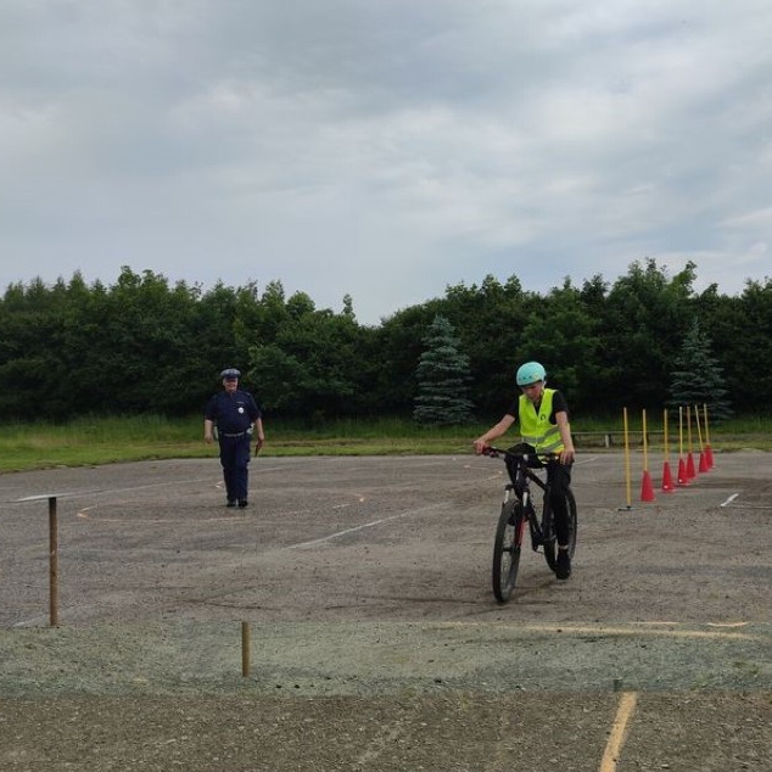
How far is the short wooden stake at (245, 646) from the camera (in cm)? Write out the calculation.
Edge pixels: (245, 620), (246, 678)
True size ≈ 32.4 cm
Size in the image = √((246 - 245)² + (678 - 620)²) = 58 px
Focal length ≈ 1020 px
Distance = focal length · true size / size in the image = 1020 · 32.4 / 58 = 569.8 cm
